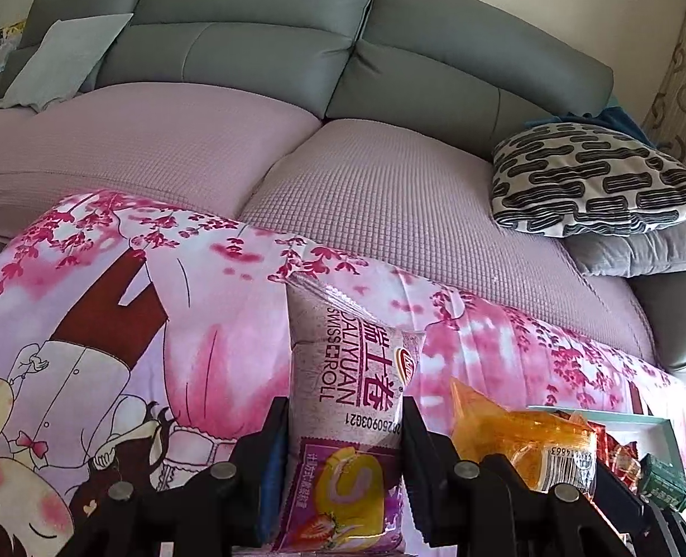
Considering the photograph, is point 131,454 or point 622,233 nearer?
point 131,454

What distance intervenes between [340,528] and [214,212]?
394mm

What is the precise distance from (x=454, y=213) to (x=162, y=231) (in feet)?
1.218

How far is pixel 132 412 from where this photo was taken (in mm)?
173

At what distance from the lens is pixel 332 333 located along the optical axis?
0.108 meters

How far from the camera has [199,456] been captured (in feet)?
0.565

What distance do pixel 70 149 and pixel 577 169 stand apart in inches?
32.70

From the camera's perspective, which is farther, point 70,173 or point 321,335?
point 70,173

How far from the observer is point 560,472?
0.117 meters

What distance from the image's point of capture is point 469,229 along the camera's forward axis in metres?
0.442

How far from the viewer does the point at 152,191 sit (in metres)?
0.384

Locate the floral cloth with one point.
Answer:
(80,337)

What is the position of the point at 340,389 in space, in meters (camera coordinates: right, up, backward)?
(-0.001, -0.033, -0.097)

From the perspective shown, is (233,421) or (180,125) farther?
(180,125)

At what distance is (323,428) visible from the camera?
9.0 centimetres

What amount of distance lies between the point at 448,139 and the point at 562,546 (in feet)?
2.862

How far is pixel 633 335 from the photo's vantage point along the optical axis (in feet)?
1.375

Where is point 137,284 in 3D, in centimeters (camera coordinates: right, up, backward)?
(-16.6, 0.0, -24.3)
